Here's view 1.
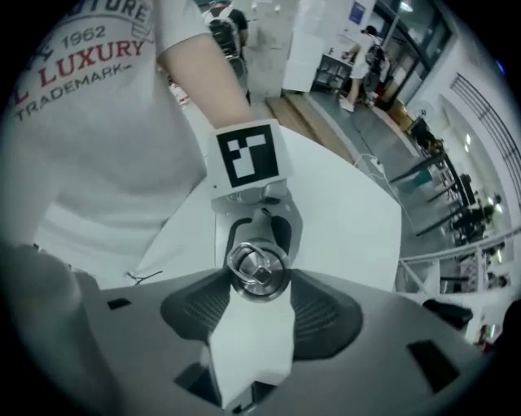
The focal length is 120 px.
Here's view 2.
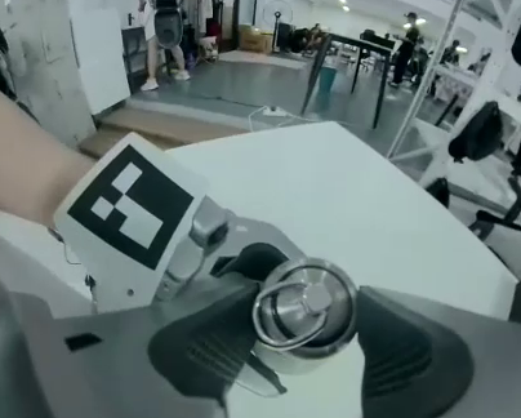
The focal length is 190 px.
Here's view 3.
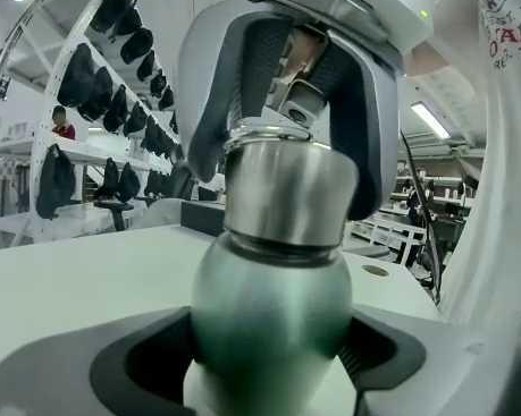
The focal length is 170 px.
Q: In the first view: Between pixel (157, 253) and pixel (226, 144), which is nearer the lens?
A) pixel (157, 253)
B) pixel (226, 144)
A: B
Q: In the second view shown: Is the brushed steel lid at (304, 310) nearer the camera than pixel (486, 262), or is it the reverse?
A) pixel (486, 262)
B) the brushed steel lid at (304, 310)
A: B
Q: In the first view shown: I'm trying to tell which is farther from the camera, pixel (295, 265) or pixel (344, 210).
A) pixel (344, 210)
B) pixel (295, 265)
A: A
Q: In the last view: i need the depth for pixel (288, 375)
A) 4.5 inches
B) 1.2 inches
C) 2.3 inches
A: C
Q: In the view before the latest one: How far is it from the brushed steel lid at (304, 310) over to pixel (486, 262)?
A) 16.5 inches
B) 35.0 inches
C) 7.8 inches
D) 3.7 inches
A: A
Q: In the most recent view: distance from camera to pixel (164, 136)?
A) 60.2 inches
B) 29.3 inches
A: A
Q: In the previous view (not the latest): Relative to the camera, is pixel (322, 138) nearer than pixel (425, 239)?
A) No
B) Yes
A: A
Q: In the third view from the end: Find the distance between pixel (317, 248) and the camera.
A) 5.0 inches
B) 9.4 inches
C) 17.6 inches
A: B
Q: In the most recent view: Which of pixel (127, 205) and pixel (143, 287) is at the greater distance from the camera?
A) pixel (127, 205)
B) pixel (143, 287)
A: A
